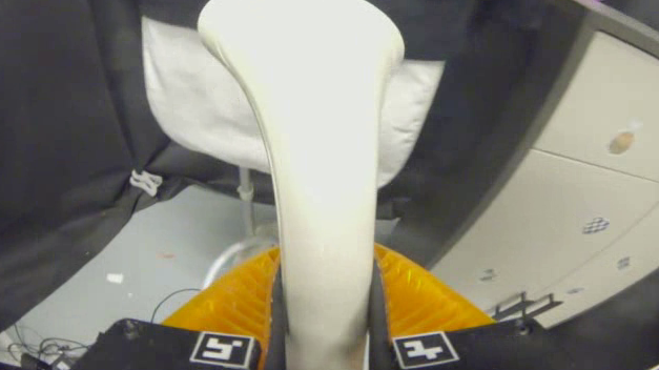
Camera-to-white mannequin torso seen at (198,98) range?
About 35.5cm.
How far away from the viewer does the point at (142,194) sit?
Depth: 138.0cm.
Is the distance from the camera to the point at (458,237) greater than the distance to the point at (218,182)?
no
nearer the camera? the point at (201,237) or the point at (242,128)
Pretty sure it's the point at (242,128).
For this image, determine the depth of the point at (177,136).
Roughly 40.7cm.
